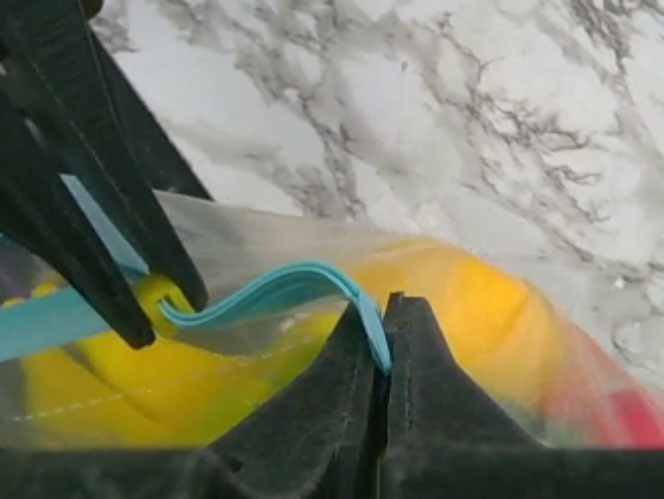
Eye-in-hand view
pixel x=497, y=439 depth (from camera) (inches):
3.2
dist pixel x=334, y=3 to pixel x=545, y=33 (inches):
6.5
depth of pixel x=463, y=180 (inches):
21.0
lens-to-pixel x=334, y=3 distance (inches):
23.8
